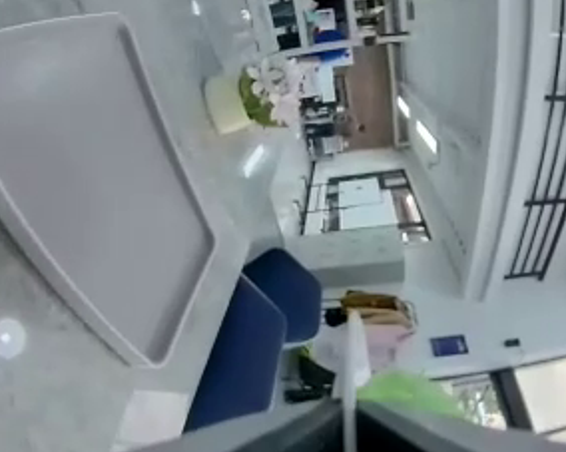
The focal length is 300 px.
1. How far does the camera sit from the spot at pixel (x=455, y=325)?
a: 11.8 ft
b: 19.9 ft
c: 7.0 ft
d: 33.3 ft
a: 11.8 ft
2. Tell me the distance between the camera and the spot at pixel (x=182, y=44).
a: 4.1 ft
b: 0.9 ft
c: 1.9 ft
c: 1.9 ft
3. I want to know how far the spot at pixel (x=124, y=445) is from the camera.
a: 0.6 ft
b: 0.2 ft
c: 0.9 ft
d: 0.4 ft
c: 0.9 ft
